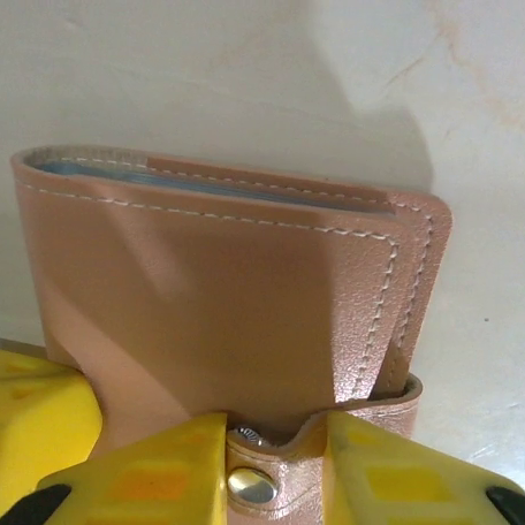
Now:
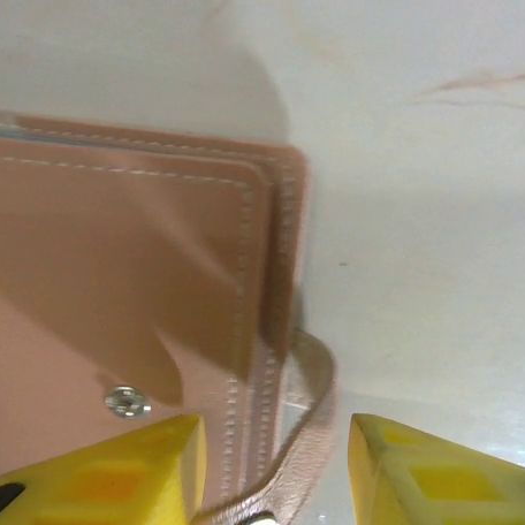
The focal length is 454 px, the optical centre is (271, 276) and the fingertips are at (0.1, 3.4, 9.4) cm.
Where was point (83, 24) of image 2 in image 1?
[258, 75]
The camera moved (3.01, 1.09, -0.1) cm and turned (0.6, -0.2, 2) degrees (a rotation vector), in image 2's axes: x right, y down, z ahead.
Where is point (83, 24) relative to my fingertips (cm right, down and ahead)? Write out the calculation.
Match in image 1: (258, 75)
Lens distortion: small
Without the rotation = (258, 75) rotated by (-0.6, 0.2, -2) degrees = (253, 81)
Parallax in x = 253 - 83 = 170 px
Pixels from centre = 253 - 271 = -18 px
Depth = (focal length * move right - pixels from centre * move ahead) / parallax = (454 * 3.01 - (-18) * (-0.1)) / 170 = (1366.54 - 1.8) / 170 = 1364.74 / 170 = 8.0 cm
Right of the camera = (x - centre x) * depth / focal length = (83 - 271) * 8.0 / 454 = -3.3 cm
Down from the camera = (y - centre y) * depth / focal length = (24 - 276) * 8.0 / 454 = -4.4 cm
Offset = (right, down, depth) - fingertips = (-3.3, -4.4, 8.0) - (0.1, 3.4, 9.4) = (-3.4, -7.8, -1.4) cm
Between the fingers? no
